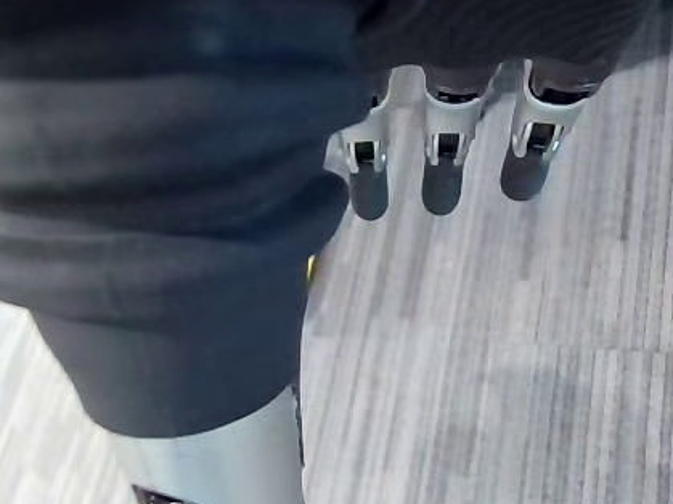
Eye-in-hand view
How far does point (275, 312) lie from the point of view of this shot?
about 2.4 inches

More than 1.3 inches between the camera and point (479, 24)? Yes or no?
yes

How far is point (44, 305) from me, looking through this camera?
about 2.1 inches

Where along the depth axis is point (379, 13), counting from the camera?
about 2.3 inches

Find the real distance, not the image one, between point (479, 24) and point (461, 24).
about 0.1 inches

